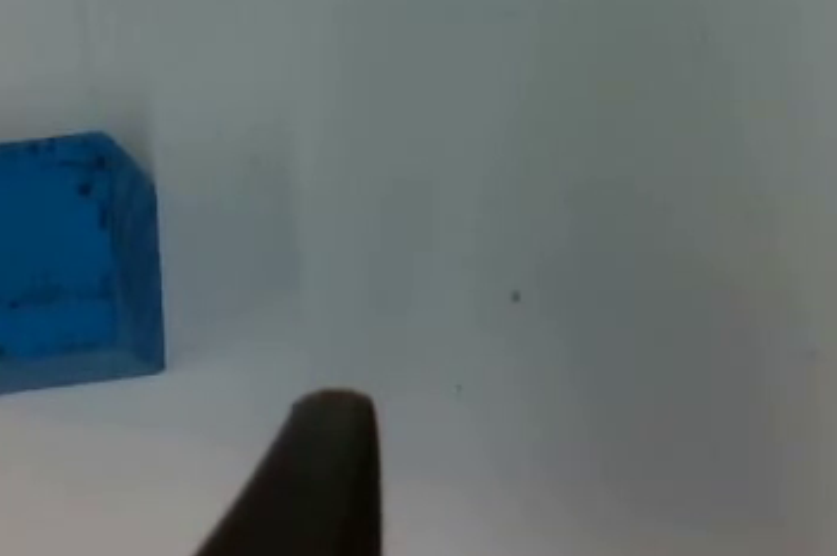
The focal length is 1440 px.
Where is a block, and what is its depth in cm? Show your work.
Pixel: (24, 262)
Endpoints: (10, 141), (30, 390)
Span in pixels = √((30 - 10)² + (390 - 141)²) = 250 px
Physical span ≈ 6.0 cm
Depth = focal length × physical span / span in pixels = 1440 × 6.0 / 250 = 34.6 cm
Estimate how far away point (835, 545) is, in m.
0.345
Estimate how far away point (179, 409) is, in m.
0.358
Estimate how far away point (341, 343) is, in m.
0.363
